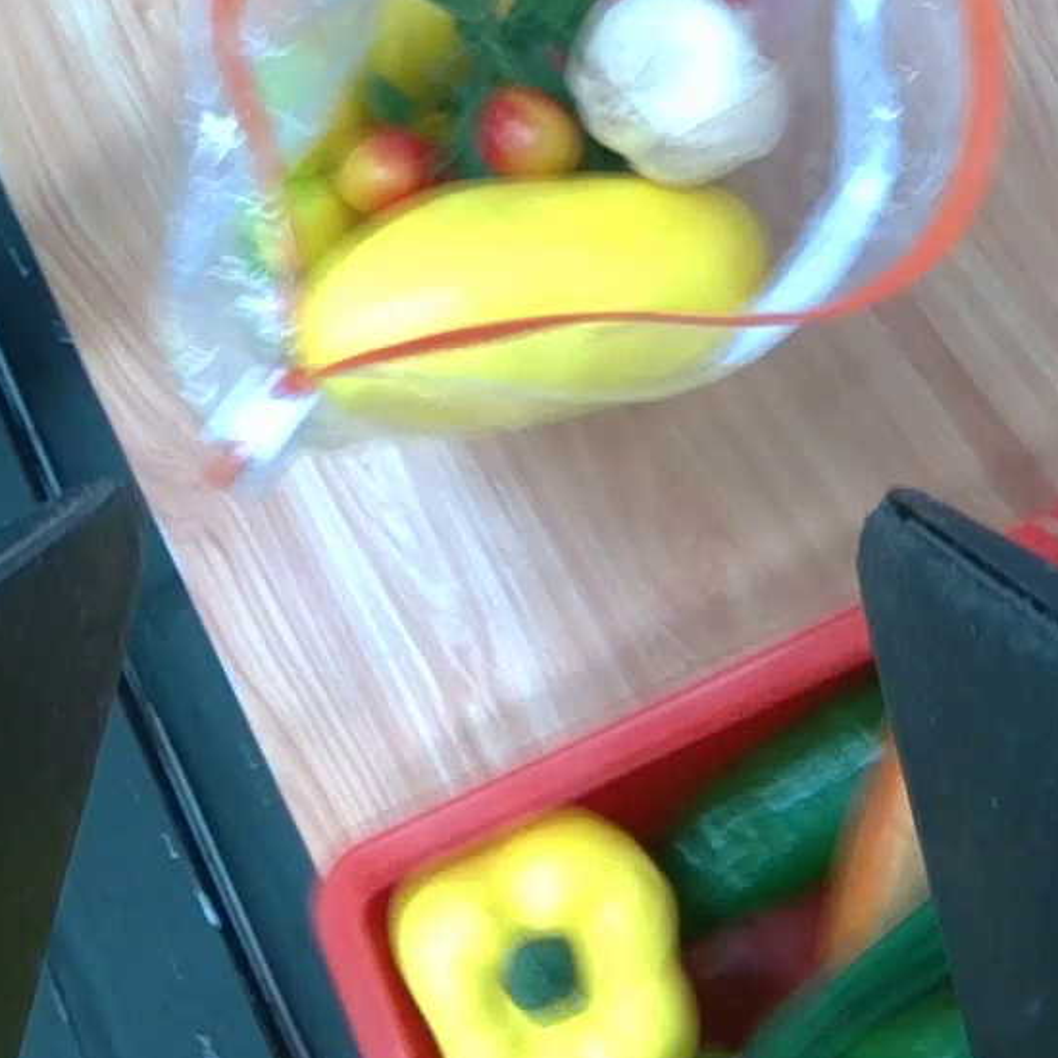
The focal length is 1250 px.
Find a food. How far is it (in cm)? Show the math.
Position in the image: (533, 924)
Endpoints: (406, 983), (674, 930)
Size in the image = √((674 - 406)² + (983 - 930)²) = 273 px
Real size ≈ 6.9 cm
Depth = focal length · real size / size in the image = 1250 · 6.9 / 273 = 31.6 cm
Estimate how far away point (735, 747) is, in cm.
34.7
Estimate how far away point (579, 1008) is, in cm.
30.6
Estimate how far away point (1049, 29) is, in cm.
42.3
